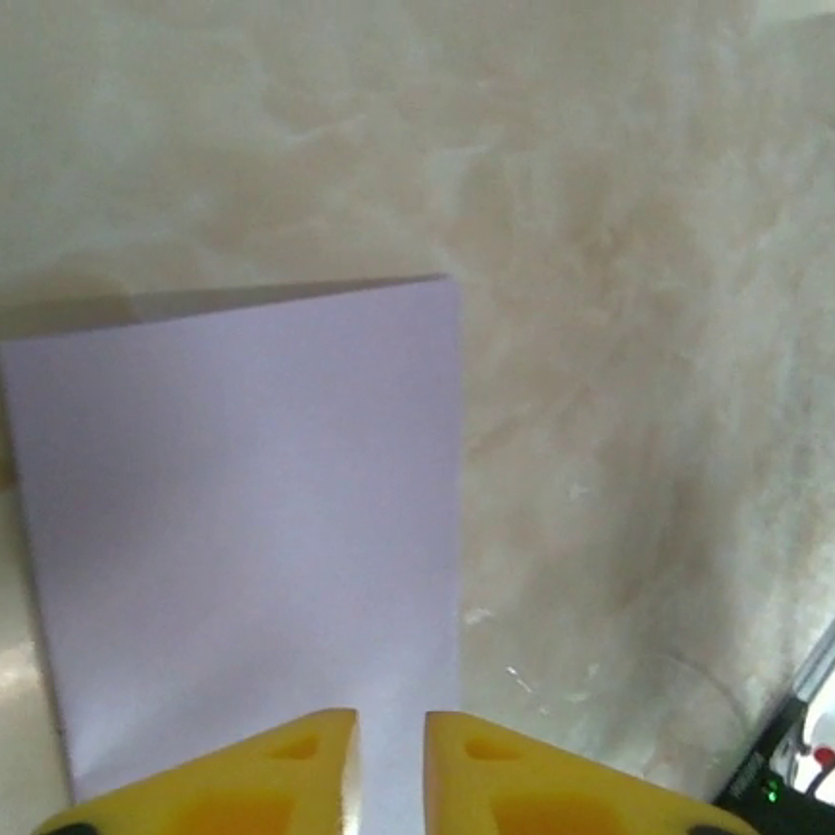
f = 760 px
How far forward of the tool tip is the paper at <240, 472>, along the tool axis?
0.049 m ahead.
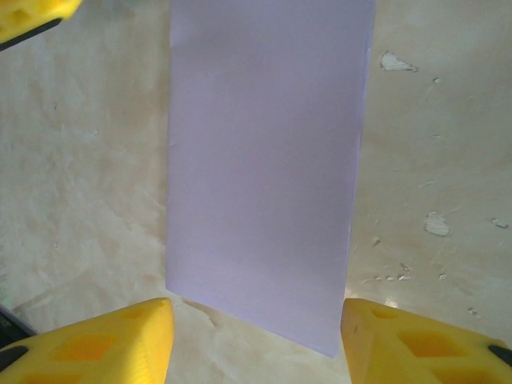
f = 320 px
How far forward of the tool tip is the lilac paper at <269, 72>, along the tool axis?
0.069 m ahead.
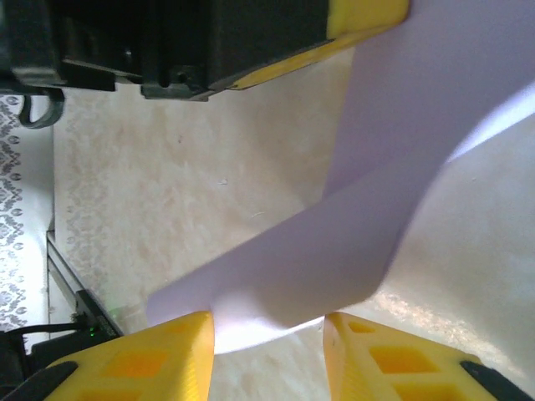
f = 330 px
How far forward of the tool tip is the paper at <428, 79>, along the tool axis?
0.045 m ahead.
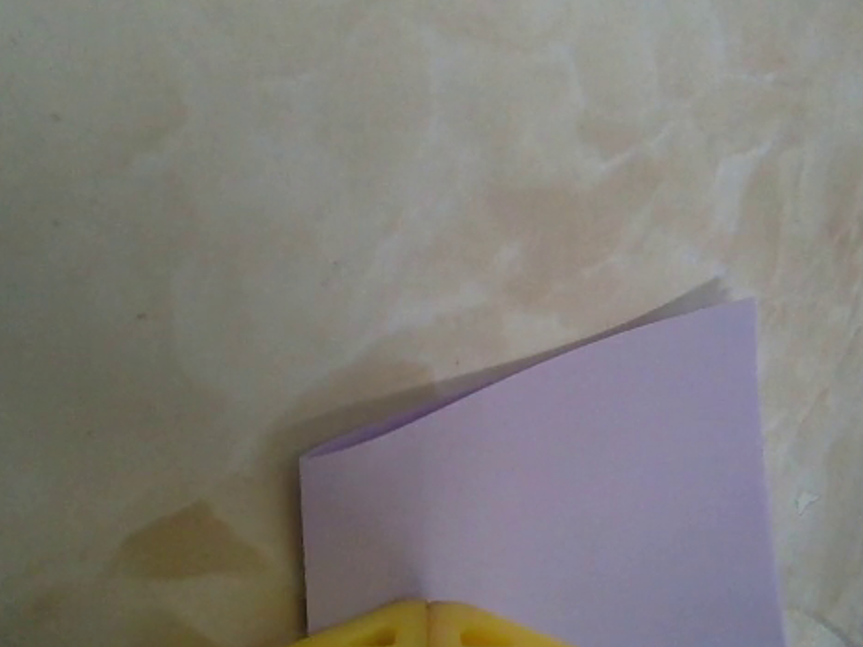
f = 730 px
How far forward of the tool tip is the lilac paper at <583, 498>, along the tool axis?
0.026 m ahead.
